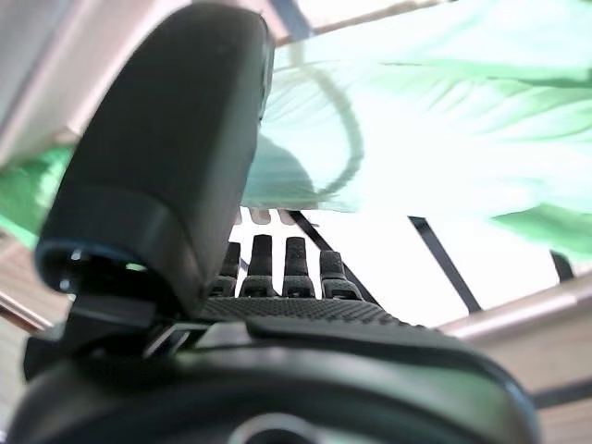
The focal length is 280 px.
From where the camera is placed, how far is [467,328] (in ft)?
0.87

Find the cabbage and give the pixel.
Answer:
[416,140]

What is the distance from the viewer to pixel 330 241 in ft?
0.78
